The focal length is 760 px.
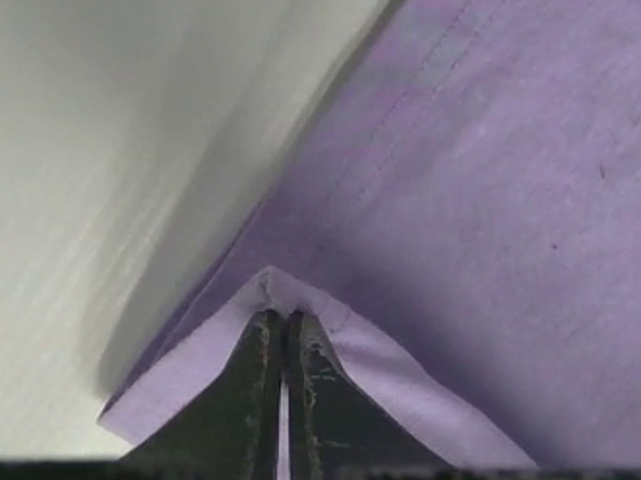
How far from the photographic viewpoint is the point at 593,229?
202mm

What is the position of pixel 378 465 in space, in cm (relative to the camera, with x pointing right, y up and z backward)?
(0.6, -2.4, -7.9)

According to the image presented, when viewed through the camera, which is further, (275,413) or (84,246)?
(84,246)

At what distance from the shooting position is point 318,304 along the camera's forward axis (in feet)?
0.65

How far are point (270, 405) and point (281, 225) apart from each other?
0.329ft

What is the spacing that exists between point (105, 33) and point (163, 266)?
0.199 ft

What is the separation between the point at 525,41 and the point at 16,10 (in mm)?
124

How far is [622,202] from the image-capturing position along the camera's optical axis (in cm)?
20.0

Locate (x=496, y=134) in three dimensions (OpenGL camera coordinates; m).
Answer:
(0.044, 0.027, -0.193)

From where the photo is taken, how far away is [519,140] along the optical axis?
0.19m

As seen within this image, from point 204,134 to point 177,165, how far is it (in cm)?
1.1

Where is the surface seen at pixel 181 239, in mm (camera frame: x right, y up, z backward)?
(-37, 0, -198)

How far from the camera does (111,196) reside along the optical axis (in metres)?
0.19

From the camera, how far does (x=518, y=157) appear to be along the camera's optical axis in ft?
0.64

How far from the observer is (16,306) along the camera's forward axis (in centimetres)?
20.1

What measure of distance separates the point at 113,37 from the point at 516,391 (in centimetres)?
14.3

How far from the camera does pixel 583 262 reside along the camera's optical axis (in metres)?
0.20

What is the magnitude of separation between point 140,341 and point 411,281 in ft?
0.25

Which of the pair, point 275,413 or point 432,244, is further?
point 432,244

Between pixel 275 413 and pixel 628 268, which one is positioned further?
pixel 628 268

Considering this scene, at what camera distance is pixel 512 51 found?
0.615 feet
